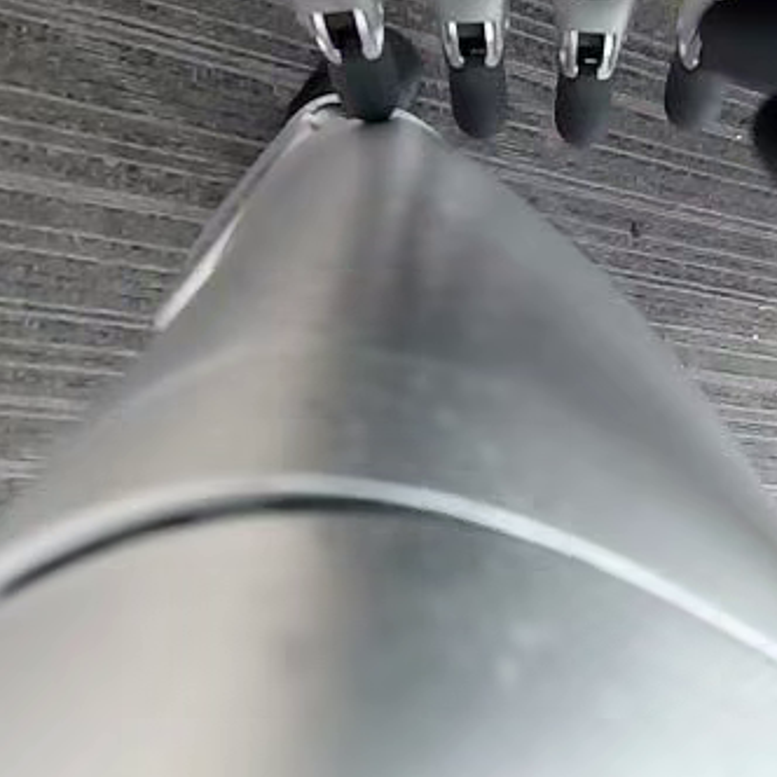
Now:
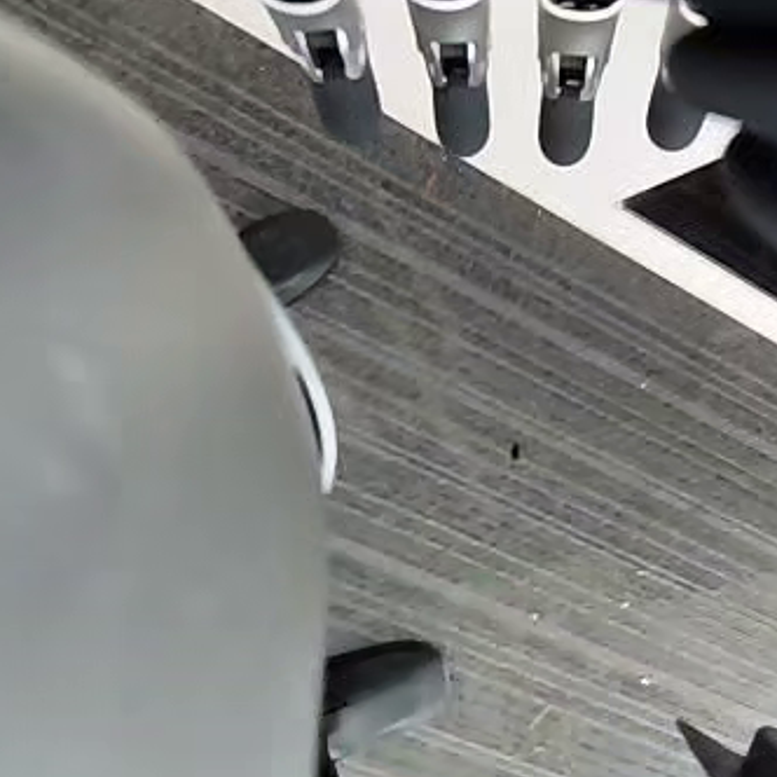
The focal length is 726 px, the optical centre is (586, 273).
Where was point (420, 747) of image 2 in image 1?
hidden
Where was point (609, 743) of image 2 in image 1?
[761, 447]
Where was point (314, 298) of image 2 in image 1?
hidden
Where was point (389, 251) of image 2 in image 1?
hidden
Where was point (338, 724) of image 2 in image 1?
hidden
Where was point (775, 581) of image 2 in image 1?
out of view
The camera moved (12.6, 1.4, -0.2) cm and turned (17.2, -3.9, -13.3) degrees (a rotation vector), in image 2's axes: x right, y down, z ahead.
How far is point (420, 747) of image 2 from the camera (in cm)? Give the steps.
In image 1: hidden, so can't triangulate
Estimated depth ≈ 55.9 cm
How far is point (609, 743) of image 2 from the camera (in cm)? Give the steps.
In image 1: (761, 447)
Lens distortion: small
With the camera's turn undone = (761, 447) rotated by (-17.2, 3.9, 13.3) degrees = (763, 758)
Parallax in x = 763 − 609 = 154 px
Pixels from centre = 763 − 586 = 177 px
Depth = (focal length × move right − pixels from centre × move ahead) / parallax = (726 × 12.6 − 177 × (-0.2)) / 154 = (9147.6 − (-35.4)) / 154 = 9183 / 154 = 59.6 cm
